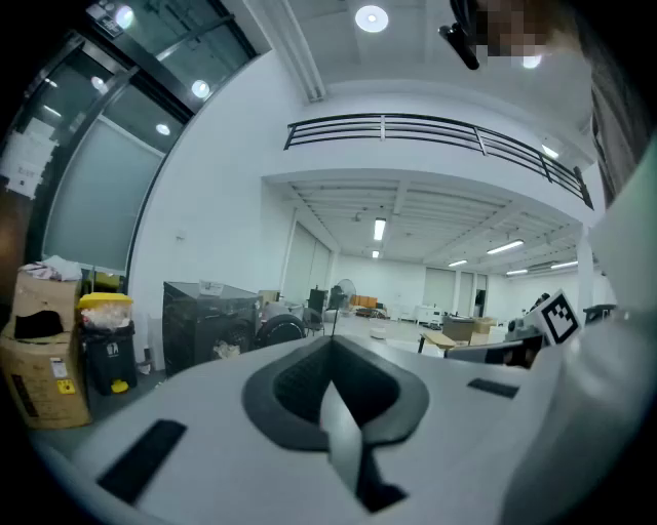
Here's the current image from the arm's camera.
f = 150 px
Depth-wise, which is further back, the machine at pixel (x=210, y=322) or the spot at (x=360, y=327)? The spot at (x=360, y=327)
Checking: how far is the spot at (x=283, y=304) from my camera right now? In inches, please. 106.6in
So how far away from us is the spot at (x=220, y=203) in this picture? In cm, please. 143.3cm
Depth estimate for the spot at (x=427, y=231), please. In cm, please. 323.7cm
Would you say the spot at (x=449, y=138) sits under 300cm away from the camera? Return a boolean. True
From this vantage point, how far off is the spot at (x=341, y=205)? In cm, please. 301.0cm
